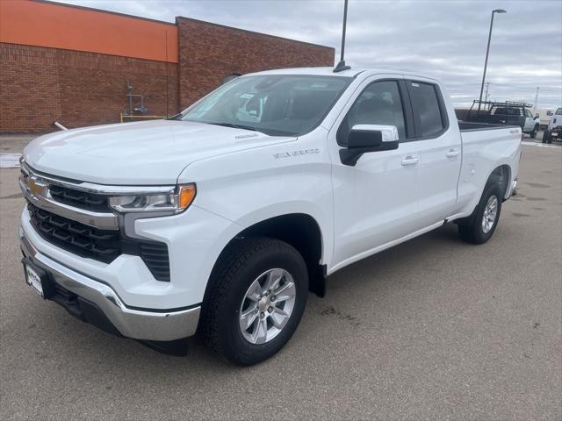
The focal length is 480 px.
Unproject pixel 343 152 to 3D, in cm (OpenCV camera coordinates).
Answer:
(43, -40, 328)

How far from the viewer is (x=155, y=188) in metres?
2.34

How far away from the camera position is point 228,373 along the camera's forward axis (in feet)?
9.76

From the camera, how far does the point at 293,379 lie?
9.64 feet

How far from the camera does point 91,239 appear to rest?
101 inches

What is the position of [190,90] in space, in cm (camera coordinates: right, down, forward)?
(-437, -583, 2319)

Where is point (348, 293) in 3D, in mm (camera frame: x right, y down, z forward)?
(602, 744, 4277)

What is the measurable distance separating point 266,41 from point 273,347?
24.2 metres

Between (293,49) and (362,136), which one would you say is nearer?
(362,136)

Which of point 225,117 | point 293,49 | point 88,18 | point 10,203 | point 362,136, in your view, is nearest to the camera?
point 362,136

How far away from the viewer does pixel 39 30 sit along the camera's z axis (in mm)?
18359

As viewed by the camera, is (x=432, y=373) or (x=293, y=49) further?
(x=293, y=49)

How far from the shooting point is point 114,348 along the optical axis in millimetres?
3201

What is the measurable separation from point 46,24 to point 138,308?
19643 mm

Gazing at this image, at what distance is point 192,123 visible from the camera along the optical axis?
12.3 feet

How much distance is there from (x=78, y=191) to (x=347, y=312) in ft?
7.58

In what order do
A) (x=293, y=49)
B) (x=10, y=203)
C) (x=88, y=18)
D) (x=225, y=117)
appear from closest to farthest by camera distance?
(x=225, y=117) → (x=10, y=203) → (x=88, y=18) → (x=293, y=49)

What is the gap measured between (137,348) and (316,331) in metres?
1.28

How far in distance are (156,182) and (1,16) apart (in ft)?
63.0

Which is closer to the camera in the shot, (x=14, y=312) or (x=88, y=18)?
(x=14, y=312)

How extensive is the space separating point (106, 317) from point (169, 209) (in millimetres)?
666

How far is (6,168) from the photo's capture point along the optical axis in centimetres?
1061

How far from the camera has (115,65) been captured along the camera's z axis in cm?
2058
